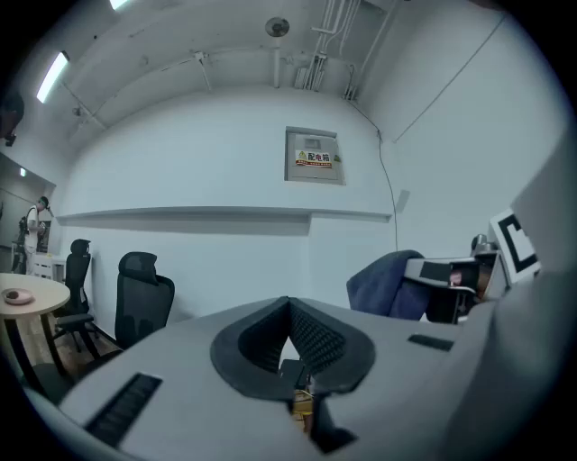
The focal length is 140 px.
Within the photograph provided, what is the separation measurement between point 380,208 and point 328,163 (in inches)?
21.95

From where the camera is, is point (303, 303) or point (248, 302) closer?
point (303, 303)

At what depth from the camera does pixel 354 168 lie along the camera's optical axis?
100.0 centimetres

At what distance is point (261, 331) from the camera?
0.071 meters

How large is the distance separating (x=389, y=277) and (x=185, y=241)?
121.4 cm

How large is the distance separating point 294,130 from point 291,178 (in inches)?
20.51

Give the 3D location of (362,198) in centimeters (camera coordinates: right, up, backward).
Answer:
(56.7, 24.2, -94.9)

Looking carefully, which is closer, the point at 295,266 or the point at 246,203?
the point at 246,203

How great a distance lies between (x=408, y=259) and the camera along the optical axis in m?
0.144

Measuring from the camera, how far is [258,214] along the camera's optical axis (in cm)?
101.4

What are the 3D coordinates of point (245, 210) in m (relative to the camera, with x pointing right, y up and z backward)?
(-0.299, 0.140, -0.920)

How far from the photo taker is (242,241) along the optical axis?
96.6 centimetres

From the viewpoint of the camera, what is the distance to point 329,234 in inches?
36.75

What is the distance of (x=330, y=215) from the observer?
0.954m

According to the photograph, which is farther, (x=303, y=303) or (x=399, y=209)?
(x=399, y=209)

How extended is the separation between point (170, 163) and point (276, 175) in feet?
2.999

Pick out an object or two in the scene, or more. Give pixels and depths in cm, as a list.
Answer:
- cloth (386,283): 14.8 cm

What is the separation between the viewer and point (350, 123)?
111.8 centimetres
